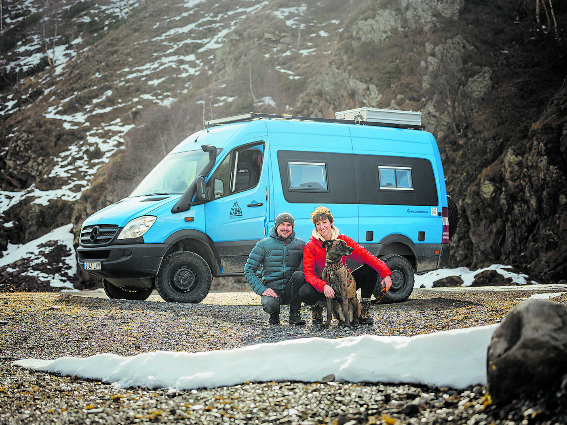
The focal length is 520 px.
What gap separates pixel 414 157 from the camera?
10.6 meters

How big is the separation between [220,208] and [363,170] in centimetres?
283

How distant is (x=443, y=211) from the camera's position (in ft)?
34.9

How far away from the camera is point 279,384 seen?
4004mm

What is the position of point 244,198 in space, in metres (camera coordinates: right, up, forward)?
(-0.68, 0.25, 9.13)

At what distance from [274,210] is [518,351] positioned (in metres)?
6.40

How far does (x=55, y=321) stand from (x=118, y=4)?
68808 millimetres

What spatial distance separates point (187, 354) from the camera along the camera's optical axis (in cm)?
452

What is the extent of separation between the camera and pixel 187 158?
9680 mm

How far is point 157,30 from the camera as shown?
188ft

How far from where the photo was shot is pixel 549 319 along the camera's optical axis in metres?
3.02

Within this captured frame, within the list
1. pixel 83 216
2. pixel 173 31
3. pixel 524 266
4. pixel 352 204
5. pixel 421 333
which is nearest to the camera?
pixel 421 333

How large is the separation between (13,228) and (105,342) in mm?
33888

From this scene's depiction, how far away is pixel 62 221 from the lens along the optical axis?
35005mm

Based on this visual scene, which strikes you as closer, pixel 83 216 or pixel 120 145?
pixel 83 216

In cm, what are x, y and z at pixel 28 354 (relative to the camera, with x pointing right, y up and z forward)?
(-257, -143, 528)

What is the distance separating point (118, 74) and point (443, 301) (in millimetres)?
47410

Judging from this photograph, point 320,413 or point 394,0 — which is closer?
point 320,413

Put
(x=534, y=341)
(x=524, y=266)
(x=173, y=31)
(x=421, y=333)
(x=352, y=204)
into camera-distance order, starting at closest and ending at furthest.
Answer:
(x=534, y=341)
(x=421, y=333)
(x=352, y=204)
(x=524, y=266)
(x=173, y=31)

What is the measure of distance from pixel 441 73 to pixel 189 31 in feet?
117

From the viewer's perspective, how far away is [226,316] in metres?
7.62

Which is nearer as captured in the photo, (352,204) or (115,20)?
(352,204)

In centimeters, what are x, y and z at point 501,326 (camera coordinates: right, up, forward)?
(136, -71, 327)
